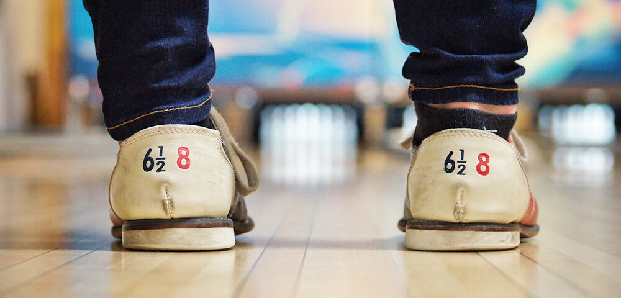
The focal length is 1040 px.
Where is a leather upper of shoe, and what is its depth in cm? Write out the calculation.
Position in the image: (180, 174)
Edge pixels: (110, 184), (252, 162)
Apparent size = √((252 − 110)² + (184 − 162)²) = 144 px
Real size ≈ 8.6 cm
Depth = focal length × real size ÷ apparent size = 1040 × 8.6 ÷ 144 = 62.1 cm
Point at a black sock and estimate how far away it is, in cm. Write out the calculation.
Position in the image: (459, 121)
Edge pixels: (418, 121), (514, 122)
Apparent size = √((514 − 418)² + (122 − 121)²) = 96 px
Real size ≈ 5.9 cm
Depth = focal length × real size ÷ apparent size = 1040 × 5.9 ÷ 96 = 63.9 cm
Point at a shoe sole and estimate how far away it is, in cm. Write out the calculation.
Position in the image: (464, 235)
Edge pixels: (406, 236), (538, 231)
Apparent size = √((538 − 406)² + (236 − 231)²) = 132 px
Real size ≈ 7.9 cm
Depth = focal length × real size ÷ apparent size = 1040 × 7.9 ÷ 132 = 62.2 cm
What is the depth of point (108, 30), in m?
0.624
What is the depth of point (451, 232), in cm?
62.0
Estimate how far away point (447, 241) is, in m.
0.619
